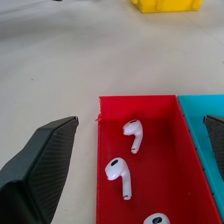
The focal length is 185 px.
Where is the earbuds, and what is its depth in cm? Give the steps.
Location: (134, 133)
Edges: (129, 122), (139, 145)
Span in the image = sqrt((139 - 129)**2 + (145 - 122)**2) = 25 px
True span ~ 2.6 cm
Distance from the camera = focal length * true span / span in the image = 185 * 2.6 / 25 = 19.2 cm
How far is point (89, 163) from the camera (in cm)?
17.4
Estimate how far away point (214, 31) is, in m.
0.381
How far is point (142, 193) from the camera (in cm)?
16.1
